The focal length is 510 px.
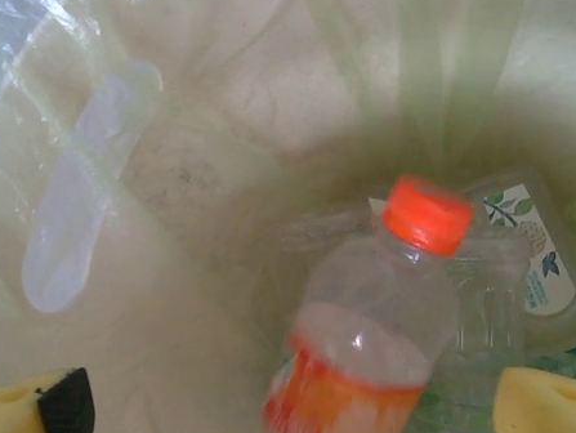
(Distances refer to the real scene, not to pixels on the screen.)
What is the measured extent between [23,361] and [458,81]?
212 millimetres

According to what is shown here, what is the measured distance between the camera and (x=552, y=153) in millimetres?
270

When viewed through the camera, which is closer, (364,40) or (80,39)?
(80,39)

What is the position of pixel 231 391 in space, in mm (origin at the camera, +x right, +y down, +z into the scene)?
(-28, 86, 253)

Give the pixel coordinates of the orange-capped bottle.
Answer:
[367, 339]

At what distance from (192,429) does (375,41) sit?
0.184 metres

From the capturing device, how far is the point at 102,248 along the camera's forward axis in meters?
0.175

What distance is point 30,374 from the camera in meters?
0.151

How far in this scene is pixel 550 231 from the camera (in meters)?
0.298

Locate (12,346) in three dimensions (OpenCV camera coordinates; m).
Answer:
(-0.079, 0.037, 0.146)

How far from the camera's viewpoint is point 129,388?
0.190m

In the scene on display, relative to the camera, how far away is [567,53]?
7.85 inches

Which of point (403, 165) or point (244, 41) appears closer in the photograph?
point (244, 41)

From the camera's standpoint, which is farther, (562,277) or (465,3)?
(562,277)

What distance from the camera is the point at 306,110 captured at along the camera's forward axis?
24.0 centimetres

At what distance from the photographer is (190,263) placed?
0.228m

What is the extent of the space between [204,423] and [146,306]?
0.065 meters

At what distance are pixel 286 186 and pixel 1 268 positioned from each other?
0.162 meters
